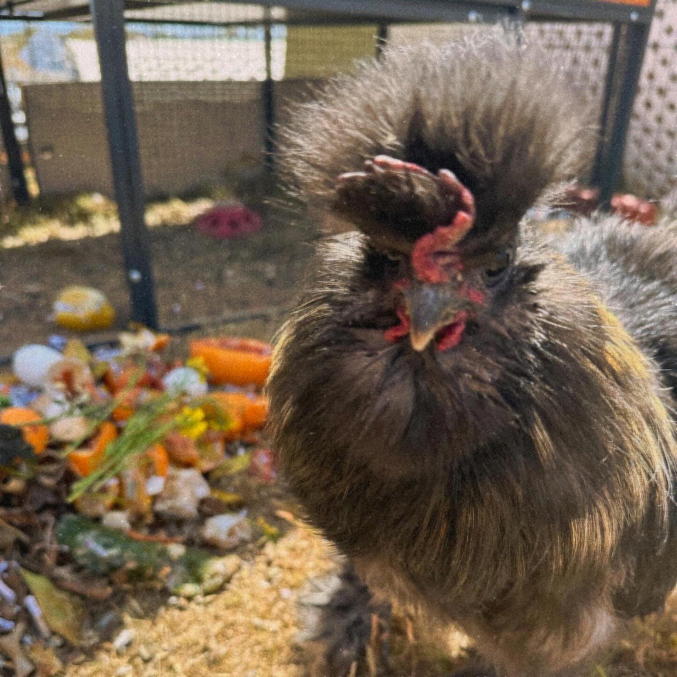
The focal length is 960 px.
Measure how far the eggshell near (34, 364) and the green vegetable scrap near (140, 556) are from each other. Answer in mm.
=> 225
What gripper opening do I need for the eggshell near (34, 364) (mm)?
=> 40
